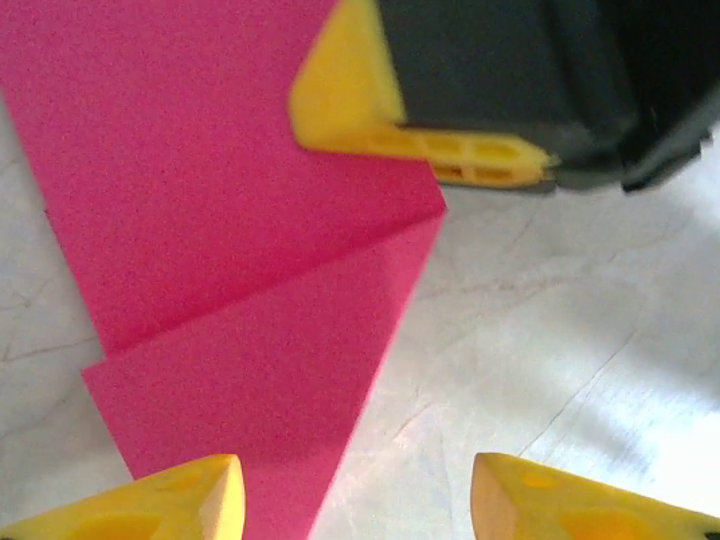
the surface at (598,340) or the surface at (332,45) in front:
the surface at (332,45)
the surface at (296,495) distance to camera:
132 millimeters
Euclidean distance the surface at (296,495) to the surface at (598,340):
139 millimeters
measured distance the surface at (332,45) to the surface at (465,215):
88 millimeters
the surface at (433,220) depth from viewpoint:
131 millimeters
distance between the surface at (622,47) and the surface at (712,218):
185 millimeters
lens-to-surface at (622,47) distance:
108 millimeters
